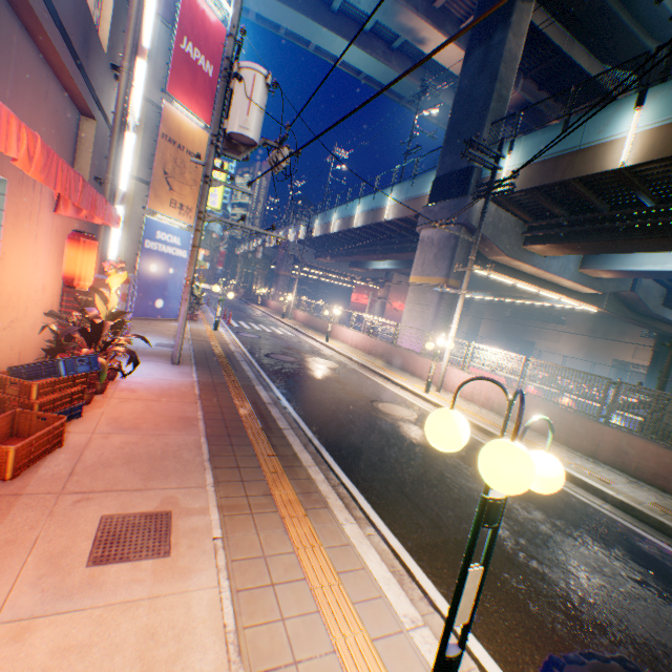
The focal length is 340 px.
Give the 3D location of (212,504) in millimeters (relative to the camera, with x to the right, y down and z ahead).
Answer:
(-1476, 2016, 4020)

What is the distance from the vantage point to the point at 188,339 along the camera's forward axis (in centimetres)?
1309

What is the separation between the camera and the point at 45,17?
446cm

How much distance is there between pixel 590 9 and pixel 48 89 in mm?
29557

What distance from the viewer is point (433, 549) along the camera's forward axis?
14.5 feet

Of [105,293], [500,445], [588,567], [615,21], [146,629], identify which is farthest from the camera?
[615,21]

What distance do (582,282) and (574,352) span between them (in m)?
36.2

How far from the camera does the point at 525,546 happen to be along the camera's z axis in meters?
4.93

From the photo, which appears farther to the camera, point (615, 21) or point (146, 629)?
point (615, 21)

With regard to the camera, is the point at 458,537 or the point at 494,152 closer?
the point at 458,537

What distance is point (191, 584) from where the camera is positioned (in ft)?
9.66

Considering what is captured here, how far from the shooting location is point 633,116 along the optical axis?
11430 millimetres

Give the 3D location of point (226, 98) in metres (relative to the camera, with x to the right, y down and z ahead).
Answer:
(-2.84, -6.17, 8.71)

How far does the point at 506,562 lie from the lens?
4484 mm

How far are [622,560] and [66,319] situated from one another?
33.6ft

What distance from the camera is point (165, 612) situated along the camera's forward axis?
2656mm

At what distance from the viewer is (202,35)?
1434cm

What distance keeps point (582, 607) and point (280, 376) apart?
358 inches

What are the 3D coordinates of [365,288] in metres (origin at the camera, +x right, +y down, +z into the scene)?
(5.28, -8.43, 59.31)

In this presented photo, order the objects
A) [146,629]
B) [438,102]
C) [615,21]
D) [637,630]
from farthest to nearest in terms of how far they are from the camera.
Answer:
[438,102] > [615,21] > [637,630] > [146,629]

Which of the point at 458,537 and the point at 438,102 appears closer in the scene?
the point at 458,537

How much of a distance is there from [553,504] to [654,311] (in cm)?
2824

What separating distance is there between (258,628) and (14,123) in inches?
160
